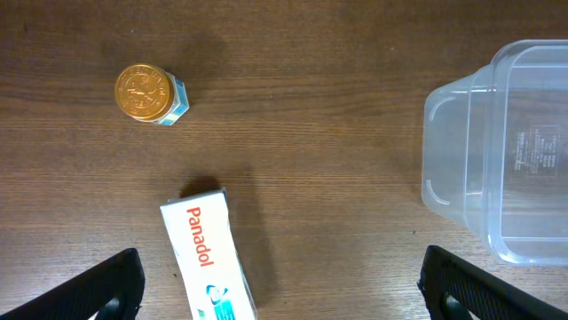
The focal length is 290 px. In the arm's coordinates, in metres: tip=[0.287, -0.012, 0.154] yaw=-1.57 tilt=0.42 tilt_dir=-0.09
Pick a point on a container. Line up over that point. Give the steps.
Container: at (495, 152)
Where the gripper would land: (276, 191)
Offset right in the picture: about 0.127 m
Offset up in the picture: about 0.038 m
Picture right, in the arm's axes = (cos(yaw), sin(yaw)) = (cos(-1.57), sin(-1.57)) = (0.001, -1.000)
Picture up, in the arm's axes = (-sin(yaw), cos(yaw)) = (1.000, 0.001)
Move = offset right * picture right + offset up * picture up = 0.127 * (0.001, -1.000) + 0.038 * (1.000, 0.001) = (0.038, -0.127) m
New position = tip + move = (0.287, -0.012) + (0.038, -0.127) = (0.325, -0.139) m
Distance to move = sqrt(0.038^2 + (-0.127)^2) = 0.133 m
Lined up to begin with (within 0.02 m)? 0.133 >= 0.02, so no
